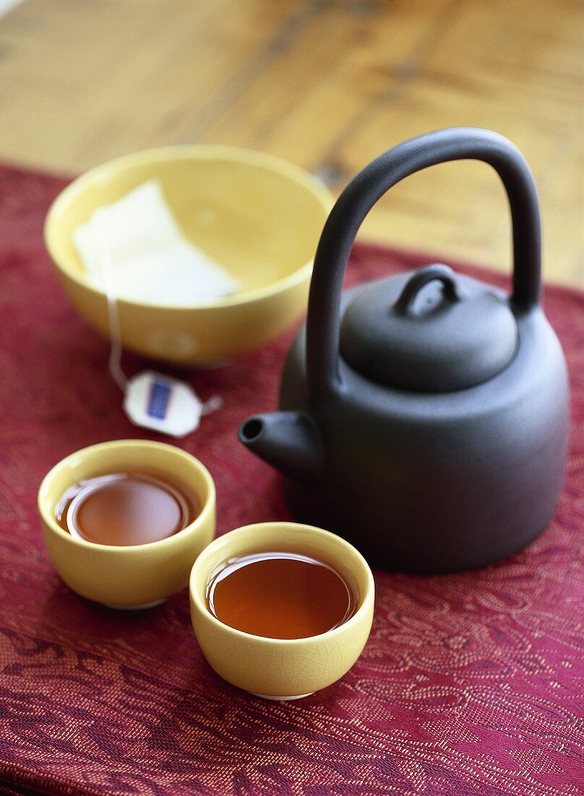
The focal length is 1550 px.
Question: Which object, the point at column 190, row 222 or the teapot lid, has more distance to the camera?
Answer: The point at column 190, row 222

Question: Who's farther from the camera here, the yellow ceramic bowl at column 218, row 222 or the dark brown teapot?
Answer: The yellow ceramic bowl

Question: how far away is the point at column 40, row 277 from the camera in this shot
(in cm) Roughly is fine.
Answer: About 78 cm

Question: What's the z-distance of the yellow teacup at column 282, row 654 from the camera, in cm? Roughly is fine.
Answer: About 53 cm

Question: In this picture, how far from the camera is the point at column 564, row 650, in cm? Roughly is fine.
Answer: About 59 cm

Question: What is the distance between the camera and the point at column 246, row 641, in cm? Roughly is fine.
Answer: About 53 cm

